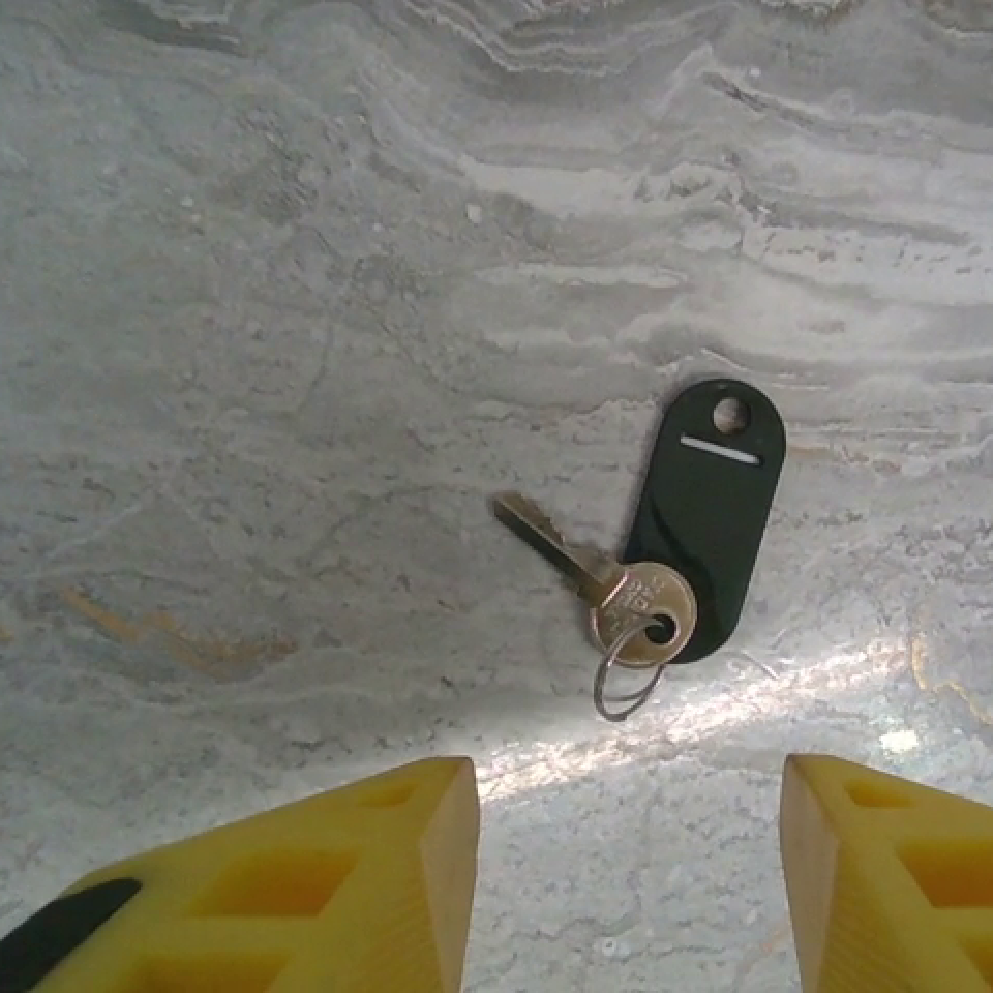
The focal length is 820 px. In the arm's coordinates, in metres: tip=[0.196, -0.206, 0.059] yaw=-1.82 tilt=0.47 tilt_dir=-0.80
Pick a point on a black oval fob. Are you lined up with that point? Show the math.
Black oval fob: at (718, 454)
Going straight down, the gripper lands at: (559, 693)
Gap right in the picture ≈ 0.027 m
Gap up in the picture ≈ 0.040 m
Picture right, in the arm's axes = (cos(yaw), sin(yaw)) = (cos(-1.82), sin(-1.82)) = (-0.247, -0.969)
Picture up, in the arm's axes = (-sin(yaw), cos(yaw)) = (0.969, -0.247)
Move = gap right * picture right + gap up * picture up = 0.027 * (-0.247, -0.969) + 0.040 * (0.969, -0.247) = (0.032, -0.036) m
Target = tip + move = (0.196, -0.206) + (0.032, -0.036) = (0.228, -0.242) m
Length of the move = sqrt(0.032^2 + (-0.036)^2) = 0.048 m
Lined up (within 0.02 m)? 0.048 >= 0.02, so no
